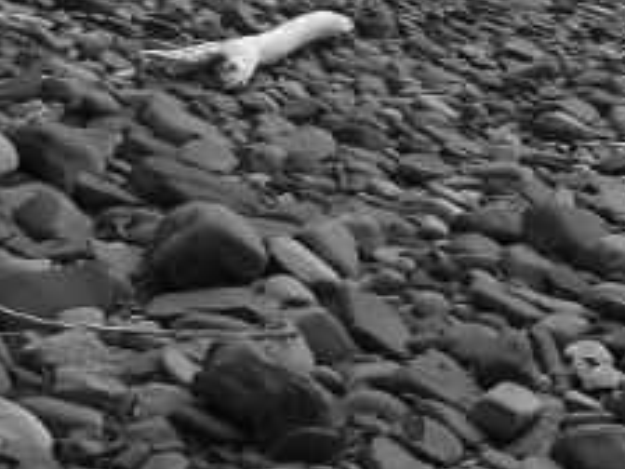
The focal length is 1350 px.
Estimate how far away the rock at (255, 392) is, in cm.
355.5
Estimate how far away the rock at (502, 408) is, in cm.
393.2
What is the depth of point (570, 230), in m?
5.625
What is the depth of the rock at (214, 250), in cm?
444.5
